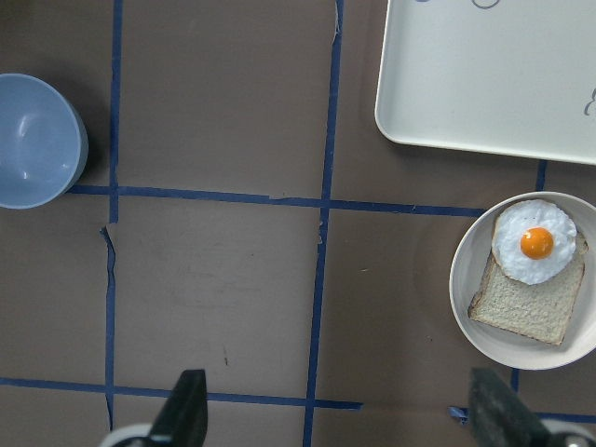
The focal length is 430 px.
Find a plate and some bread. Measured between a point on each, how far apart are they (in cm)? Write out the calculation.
Plate: pixel (512, 349), depth ≈ 48.9 cm
Bread: pixel (535, 311), depth ≈ 48.1 cm
Offset across the image ≈ 5.0 cm
Depth offset = 48.9 - 48.1 = 0.8 cm
Straight-line distance = sqrt(offset across the image^2 + depth offset^2) = sqrt(5.0^2 + 0.8^2) = 5.1 cm
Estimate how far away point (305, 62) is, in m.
0.47
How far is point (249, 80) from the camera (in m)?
0.48
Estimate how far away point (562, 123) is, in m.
0.48
